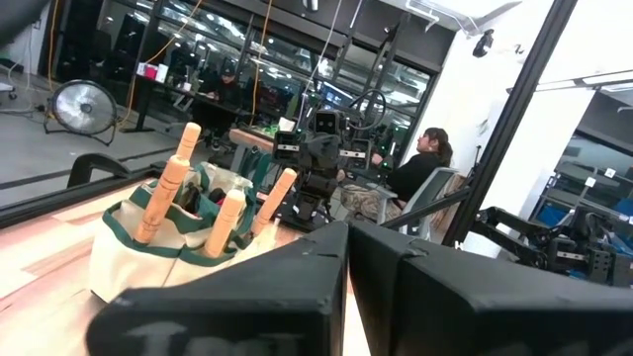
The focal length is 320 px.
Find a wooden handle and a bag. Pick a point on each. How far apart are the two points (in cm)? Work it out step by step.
Wooden handle: at (176, 168), depth ≈ 29.0 cm
Bag: at (163, 262), depth ≈ 30.5 cm
Difference in the image plane ≈ 9.1 cm
Depth difference = 30.5 - 29.0 = 1.5 cm
Total distance = √(difference in the image plane² + depth difference²) = √(9.1² + 1.5²) = 9.2 cm
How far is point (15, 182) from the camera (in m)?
2.061
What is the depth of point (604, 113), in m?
4.207
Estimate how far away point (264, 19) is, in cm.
447.9
